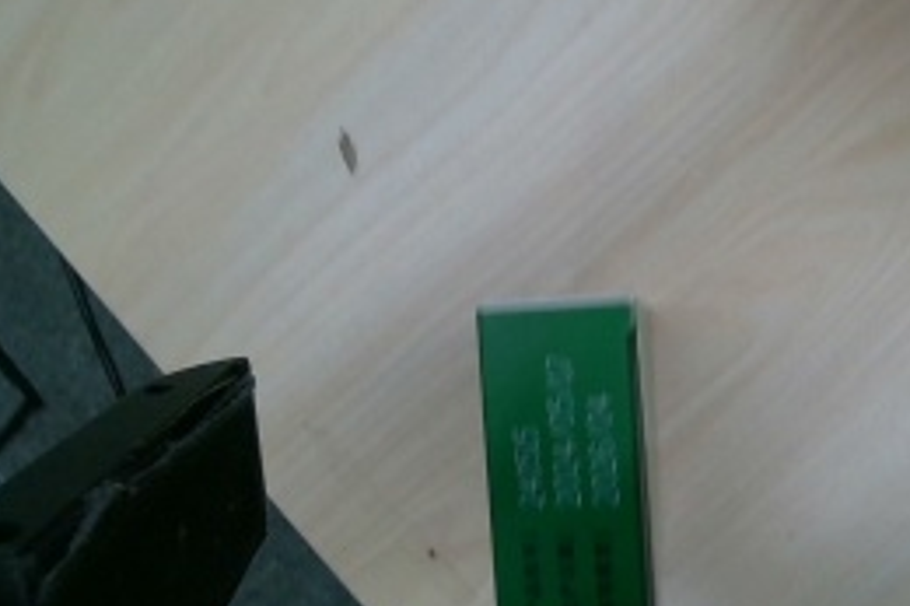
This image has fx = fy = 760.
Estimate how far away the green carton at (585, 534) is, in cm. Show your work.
Real size ≈ 2.6 cm
Opposite edges: (495, 539), (646, 531)
Size in the image = √((646 - 495)² + (539 - 531)²) = 151 px
Depth = focal length · real size / size in the image = 760 · 2.6 / 151 = 13.1 cm
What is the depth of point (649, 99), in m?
0.267
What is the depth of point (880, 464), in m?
0.263
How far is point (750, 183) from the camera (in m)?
0.264
